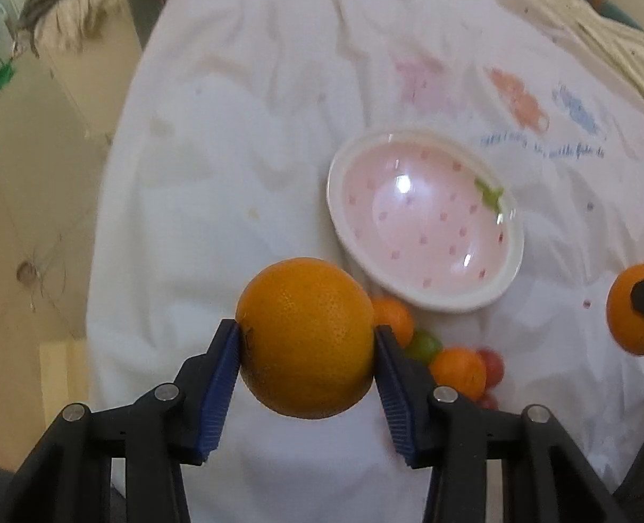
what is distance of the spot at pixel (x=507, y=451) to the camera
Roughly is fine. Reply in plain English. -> 6 cm from the camera.
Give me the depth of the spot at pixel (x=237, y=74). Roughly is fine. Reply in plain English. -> It's 33 cm away.
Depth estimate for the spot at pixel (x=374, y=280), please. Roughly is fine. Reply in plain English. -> 26 cm or so.
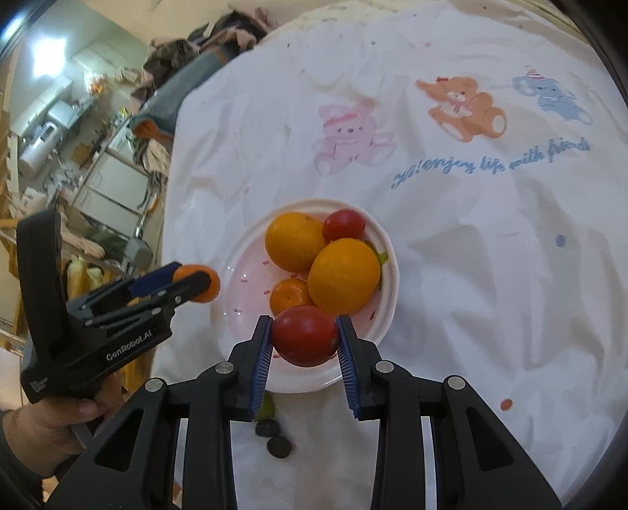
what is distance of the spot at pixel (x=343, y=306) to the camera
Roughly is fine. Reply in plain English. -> 18 cm from the camera.
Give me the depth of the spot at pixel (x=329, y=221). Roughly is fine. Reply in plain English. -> It's 21 cm away.
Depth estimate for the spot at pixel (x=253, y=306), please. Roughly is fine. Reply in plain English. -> 26 cm or so.
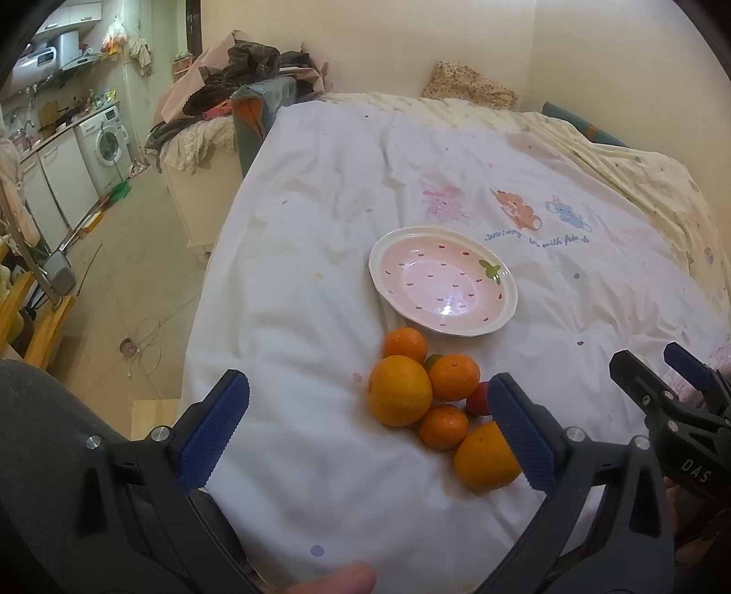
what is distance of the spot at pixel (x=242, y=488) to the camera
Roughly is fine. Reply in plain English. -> 17 cm from the camera.
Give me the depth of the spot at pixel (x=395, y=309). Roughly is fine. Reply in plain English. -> It's 29 cm away.
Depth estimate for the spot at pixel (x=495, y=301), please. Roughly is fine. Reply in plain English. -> 34 cm or so.
